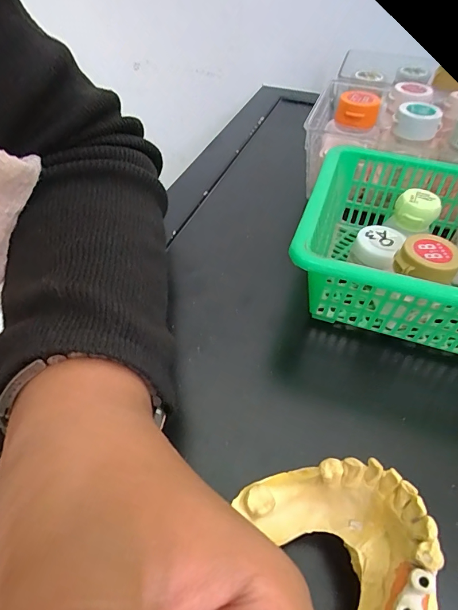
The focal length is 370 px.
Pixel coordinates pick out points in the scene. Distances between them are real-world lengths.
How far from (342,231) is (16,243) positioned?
210 millimetres

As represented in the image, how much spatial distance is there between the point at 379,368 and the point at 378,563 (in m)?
0.115

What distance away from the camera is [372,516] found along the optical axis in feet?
0.444

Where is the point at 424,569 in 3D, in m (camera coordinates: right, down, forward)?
(0.059, 0.079, 0.112)

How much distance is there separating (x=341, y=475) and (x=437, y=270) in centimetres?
11.3

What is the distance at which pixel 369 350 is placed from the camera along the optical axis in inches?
8.78

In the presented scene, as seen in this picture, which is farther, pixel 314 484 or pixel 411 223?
pixel 411 223

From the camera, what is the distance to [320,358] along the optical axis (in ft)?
0.772

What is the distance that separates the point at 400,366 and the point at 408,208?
95 millimetres

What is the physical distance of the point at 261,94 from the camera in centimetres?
48.4

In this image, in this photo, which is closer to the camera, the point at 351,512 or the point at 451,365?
the point at 351,512

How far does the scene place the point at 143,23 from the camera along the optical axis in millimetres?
483

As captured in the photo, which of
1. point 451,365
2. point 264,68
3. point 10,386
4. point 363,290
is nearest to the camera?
point 10,386

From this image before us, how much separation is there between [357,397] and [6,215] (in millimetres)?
217

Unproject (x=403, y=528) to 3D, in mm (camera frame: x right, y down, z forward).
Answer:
(59, 75, 126)

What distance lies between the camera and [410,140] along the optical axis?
25.7 centimetres

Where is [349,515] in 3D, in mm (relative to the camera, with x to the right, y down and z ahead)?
(45, 79, 139)

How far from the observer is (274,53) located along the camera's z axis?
17.44 inches

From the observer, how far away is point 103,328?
0.125 meters

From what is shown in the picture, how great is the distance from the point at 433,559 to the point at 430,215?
18.1cm

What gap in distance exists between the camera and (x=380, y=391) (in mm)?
227

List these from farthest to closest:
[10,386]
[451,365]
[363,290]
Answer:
[451,365], [363,290], [10,386]
